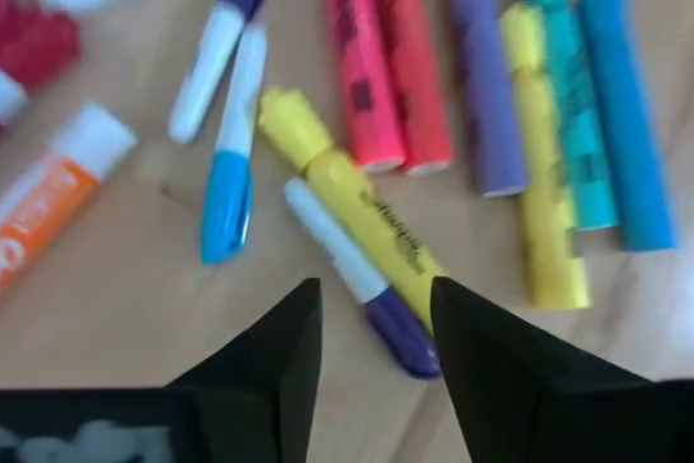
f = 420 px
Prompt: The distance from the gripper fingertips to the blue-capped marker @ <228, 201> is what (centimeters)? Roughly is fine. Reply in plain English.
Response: The Euclidean distance from the gripper fingertips to the blue-capped marker @ <228, 201> is 7 centimeters.

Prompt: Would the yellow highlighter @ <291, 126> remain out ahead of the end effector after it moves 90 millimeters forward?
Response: Nope.

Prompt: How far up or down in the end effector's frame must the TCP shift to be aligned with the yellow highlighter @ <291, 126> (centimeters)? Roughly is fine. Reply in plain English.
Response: In gripper coordinates, the vertical correction needed to align with the yellow highlighter @ <291, 126> is 4 centimeters up.

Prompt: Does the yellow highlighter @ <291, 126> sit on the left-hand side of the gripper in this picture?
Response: Yep.

